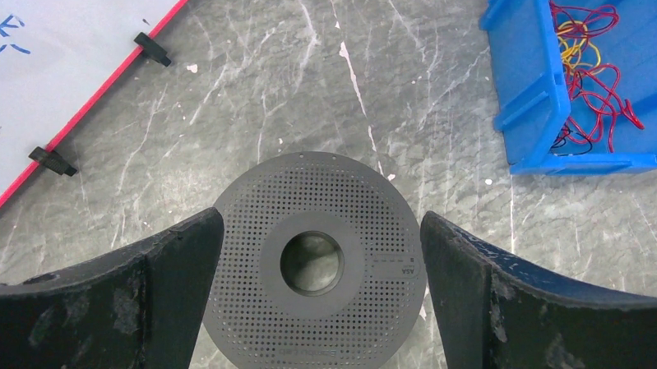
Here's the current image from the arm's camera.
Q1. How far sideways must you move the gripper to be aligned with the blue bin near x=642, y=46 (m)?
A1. The side offset from the fingertips to the blue bin near x=642, y=46 works out to 0.333 m to the right.

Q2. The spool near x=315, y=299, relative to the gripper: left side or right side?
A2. Compared with the jaws, the spool near x=315, y=299 is off to the left.

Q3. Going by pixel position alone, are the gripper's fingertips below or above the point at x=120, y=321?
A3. The gripper's fingertips appear above the point at x=120, y=321 in the image.

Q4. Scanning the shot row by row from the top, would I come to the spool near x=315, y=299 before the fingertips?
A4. Nope.

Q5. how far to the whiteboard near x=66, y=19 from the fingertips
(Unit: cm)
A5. Straight-line range from the fingertips to the whiteboard near x=66, y=19: 34.2 cm.

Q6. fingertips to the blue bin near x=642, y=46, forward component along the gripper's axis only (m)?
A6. Moving straight along its axis, the tool tip reaches the level of the blue bin near x=642, y=46 after 0.266 m.

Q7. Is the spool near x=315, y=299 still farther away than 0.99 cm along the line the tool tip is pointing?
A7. Yep.

